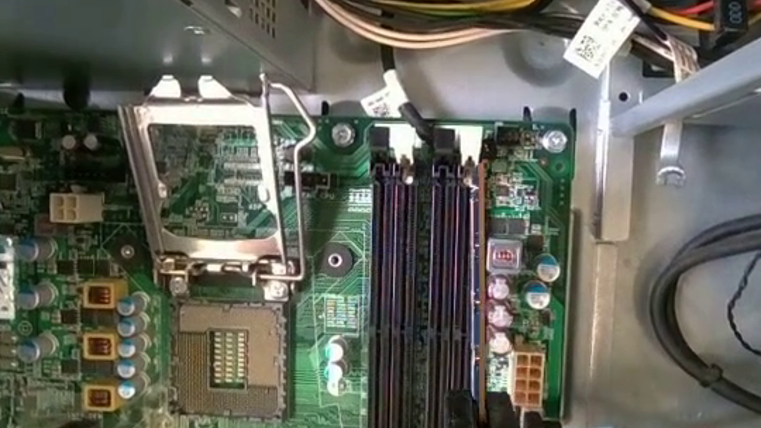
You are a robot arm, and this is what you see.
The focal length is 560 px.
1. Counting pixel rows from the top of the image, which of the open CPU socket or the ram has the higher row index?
the open CPU socket
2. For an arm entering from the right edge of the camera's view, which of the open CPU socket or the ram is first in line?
the ram
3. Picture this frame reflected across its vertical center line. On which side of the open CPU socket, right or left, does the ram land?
left
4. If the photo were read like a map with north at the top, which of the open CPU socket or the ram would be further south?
the open CPU socket
